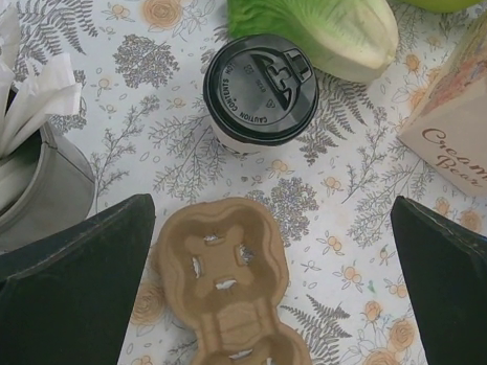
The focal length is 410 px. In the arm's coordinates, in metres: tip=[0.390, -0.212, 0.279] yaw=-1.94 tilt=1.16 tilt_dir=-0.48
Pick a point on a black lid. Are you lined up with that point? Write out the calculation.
Black lid: pixel (260, 84)
Where the gripper would land if lowered straight down: (210, 243)
Offset right in the picture ≈ 0.021 m
Offset up in the picture ≈ 0.111 m
Picture right, in the arm's axes = (cos(yaw), sin(yaw)) = (cos(-1.94), sin(-1.94)) = (-0.361, -0.933)
Picture up, in the arm's axes = (-sin(yaw), cos(yaw)) = (0.933, -0.361)
Move = offset right × picture right + offset up × picture up = 0.021 × (-0.361, -0.933) + 0.111 × (0.933, -0.361) = (0.096, -0.060) m
Goal = tip + move = (0.390, -0.212) + (0.096, -0.060) = (0.486, -0.272) m
Length of the move = √(0.096² + (-0.060)²) = 0.113 m
Lined up (within 0.02 m)? 0.113 ≥ 0.02, so no
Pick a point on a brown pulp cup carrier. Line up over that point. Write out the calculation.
Brown pulp cup carrier: pixel (220, 251)
Where the gripper would land if lowered straight down: (210, 243)
Offset right in the picture ≈ 0.010 m
Offset up in the picture ≈ -0.008 m
Picture right, in the arm's axes = (cos(yaw), sin(yaw)) = (cos(-1.94), sin(-1.94)) = (-0.361, -0.933)
Picture up, in the arm's axes = (-sin(yaw), cos(yaw)) = (0.933, -0.361)
Move = offset right × picture right + offset up × picture up = 0.010 × (-0.361, -0.933) + (-0.008) × (0.933, -0.361) = (-0.011, -0.006) m
Goal = tip + move = (0.390, -0.212) + (-0.011, -0.006) = (0.379, -0.218) m
Length of the move = √((-0.011)² + (-0.006)²) = 0.013 m
Lined up already (within 0.02 m)? 0.013 < 0.02, so yes
